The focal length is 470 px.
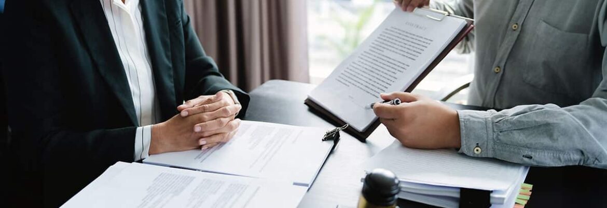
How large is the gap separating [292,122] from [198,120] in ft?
0.80

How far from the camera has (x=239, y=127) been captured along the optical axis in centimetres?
109

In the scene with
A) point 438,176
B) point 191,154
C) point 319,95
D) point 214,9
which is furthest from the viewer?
point 214,9

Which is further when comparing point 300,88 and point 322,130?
point 300,88

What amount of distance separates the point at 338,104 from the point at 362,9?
1518 millimetres

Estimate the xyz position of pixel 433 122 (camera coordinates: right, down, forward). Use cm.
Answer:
(25, 4, 92)

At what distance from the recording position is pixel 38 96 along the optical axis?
0.97 meters

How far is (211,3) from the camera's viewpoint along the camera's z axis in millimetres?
2342

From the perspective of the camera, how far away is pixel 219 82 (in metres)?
1.30

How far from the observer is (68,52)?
3.34ft

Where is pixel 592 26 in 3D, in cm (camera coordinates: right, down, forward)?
(68, -18, 111)

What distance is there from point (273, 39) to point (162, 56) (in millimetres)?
1213

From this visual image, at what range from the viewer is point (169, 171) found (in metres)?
0.85

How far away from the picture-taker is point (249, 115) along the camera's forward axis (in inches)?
47.6

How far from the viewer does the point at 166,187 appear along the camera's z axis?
0.79m

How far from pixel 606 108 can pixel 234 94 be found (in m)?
0.83

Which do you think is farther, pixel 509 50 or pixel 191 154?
pixel 509 50

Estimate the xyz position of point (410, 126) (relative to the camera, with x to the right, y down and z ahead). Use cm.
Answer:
(21, 4, 93)

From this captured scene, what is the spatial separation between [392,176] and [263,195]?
0.32 metres

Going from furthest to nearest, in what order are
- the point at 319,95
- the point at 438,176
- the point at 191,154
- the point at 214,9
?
1. the point at 214,9
2. the point at 319,95
3. the point at 191,154
4. the point at 438,176

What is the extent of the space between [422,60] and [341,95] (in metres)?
0.23

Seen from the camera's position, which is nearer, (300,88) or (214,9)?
(300,88)

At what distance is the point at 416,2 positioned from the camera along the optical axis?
127 cm
